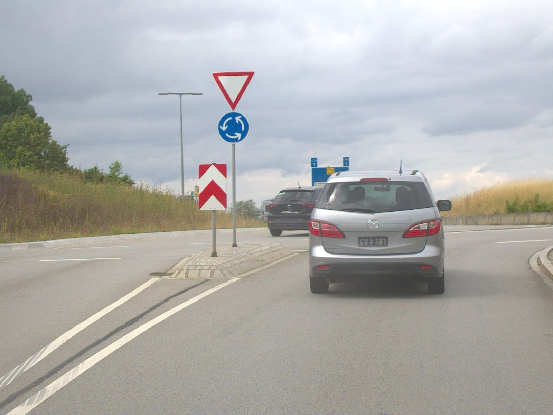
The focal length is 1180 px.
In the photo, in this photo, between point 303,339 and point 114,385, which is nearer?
point 114,385

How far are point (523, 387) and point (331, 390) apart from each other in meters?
1.49

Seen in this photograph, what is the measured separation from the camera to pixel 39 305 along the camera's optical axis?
48.2 ft

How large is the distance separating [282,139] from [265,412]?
14478mm

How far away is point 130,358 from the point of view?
10.3 m

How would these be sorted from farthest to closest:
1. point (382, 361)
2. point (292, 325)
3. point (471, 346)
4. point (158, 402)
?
point (292, 325) > point (471, 346) > point (382, 361) > point (158, 402)

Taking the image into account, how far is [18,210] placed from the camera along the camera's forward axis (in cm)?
4162

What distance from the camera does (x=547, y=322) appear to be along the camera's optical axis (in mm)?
12876

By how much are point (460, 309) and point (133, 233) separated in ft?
76.3

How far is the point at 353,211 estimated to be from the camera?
15.5 m

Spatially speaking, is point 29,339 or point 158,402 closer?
point 158,402

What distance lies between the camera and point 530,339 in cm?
1147

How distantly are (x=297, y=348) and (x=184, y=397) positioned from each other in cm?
256

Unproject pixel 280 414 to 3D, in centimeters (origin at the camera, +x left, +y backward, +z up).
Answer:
(-3, -792, -137)

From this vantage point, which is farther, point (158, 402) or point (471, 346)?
point (471, 346)

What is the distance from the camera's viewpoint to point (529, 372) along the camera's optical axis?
31.4 feet

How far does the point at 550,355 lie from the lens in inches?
413

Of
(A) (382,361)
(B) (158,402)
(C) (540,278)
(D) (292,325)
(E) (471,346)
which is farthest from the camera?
(C) (540,278)

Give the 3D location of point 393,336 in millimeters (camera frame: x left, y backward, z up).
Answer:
(-1172, -11824, -1276)

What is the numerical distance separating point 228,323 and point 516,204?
182 ft

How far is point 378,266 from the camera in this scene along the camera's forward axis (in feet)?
46.7

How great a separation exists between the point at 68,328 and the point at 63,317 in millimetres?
1161

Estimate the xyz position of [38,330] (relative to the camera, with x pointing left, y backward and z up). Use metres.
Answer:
(2.46, -12.23, -1.26)
